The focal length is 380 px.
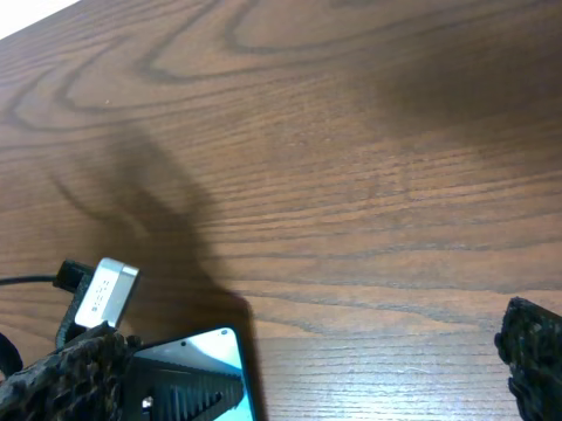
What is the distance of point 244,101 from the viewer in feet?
1.027

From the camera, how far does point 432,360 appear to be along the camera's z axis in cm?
23.5

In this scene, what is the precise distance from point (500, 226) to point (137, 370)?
24.1cm

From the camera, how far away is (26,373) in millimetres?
72

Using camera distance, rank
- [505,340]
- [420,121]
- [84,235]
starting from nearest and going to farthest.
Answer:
[505,340]
[420,121]
[84,235]

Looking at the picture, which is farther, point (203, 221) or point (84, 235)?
point (84, 235)

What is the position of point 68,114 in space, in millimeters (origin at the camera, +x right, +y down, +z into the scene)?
(-220, -100, 401)

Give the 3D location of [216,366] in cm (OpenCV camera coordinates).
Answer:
(-4.7, 11.4, 27.8)

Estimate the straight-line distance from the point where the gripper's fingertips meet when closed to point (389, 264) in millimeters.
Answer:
172

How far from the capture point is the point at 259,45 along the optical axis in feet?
1.026

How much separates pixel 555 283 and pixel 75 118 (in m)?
0.435

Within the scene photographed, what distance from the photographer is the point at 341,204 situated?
270 mm

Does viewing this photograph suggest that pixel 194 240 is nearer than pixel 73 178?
Yes

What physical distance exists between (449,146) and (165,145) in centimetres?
23.5

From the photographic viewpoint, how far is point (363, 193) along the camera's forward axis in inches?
10.39

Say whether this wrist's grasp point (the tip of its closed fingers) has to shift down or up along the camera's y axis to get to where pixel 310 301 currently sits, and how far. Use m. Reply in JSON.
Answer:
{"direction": "down", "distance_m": 0.031}

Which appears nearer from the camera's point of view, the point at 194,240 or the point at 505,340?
the point at 505,340

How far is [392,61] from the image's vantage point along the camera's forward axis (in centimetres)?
26.5

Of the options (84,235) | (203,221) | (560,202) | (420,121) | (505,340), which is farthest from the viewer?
(84,235)

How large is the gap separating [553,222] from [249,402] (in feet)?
0.765

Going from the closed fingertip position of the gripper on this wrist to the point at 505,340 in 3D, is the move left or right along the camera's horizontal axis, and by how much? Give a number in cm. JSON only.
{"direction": "right", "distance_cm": 5.0}

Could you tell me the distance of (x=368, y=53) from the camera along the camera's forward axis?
27.3 cm

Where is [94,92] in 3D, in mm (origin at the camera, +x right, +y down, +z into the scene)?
(-188, -119, 388)

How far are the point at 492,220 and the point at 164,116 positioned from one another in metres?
0.279

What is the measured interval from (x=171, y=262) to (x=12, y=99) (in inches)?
11.79

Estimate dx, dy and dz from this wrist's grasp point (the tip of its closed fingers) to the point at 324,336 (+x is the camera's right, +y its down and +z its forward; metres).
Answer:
(0.027, 0.054, 0.171)

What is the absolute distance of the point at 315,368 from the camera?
266 mm
